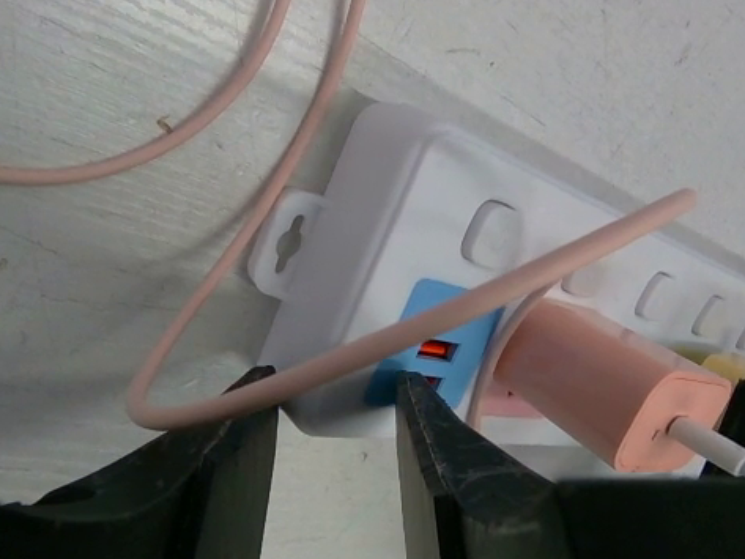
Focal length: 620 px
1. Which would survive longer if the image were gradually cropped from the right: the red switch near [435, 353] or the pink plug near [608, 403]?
the red switch
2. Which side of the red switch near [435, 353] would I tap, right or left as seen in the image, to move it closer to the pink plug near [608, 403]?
left
